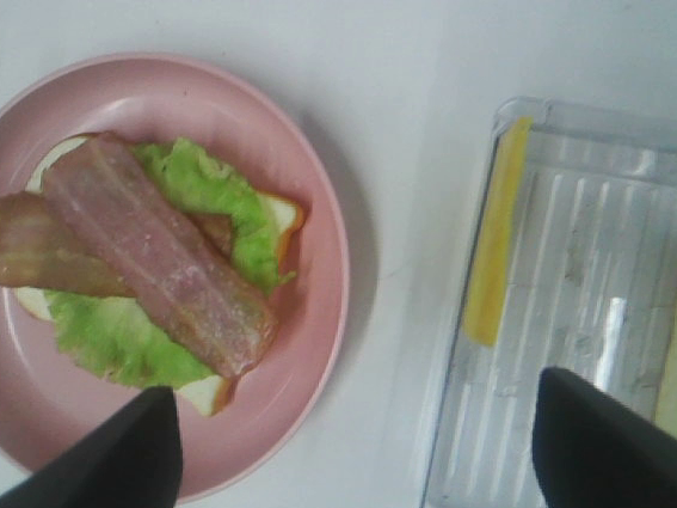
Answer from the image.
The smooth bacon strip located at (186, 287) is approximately 42 mm in width.
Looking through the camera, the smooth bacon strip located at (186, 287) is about 271 mm away.
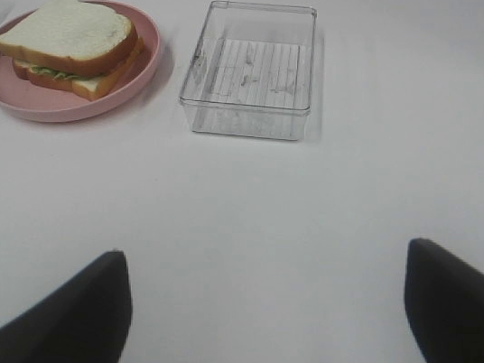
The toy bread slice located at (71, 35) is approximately 127 mm in width.
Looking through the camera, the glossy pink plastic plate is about 500 mm away.
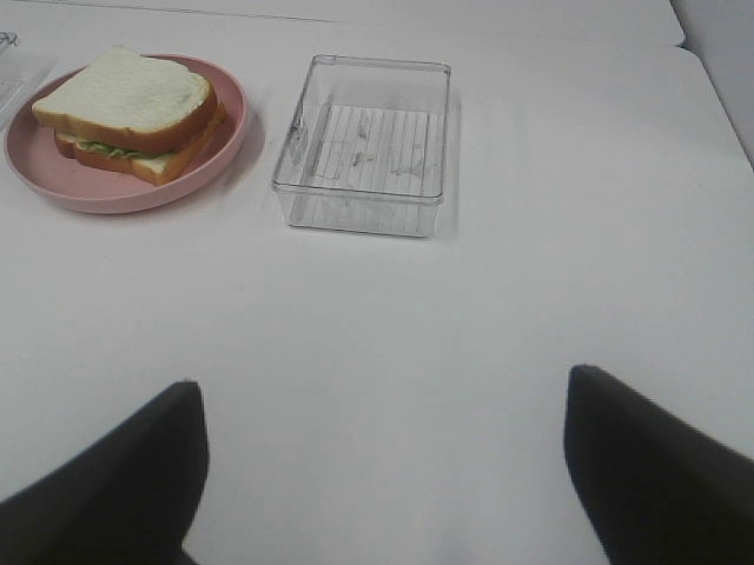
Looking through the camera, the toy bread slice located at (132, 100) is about 496 mm away.
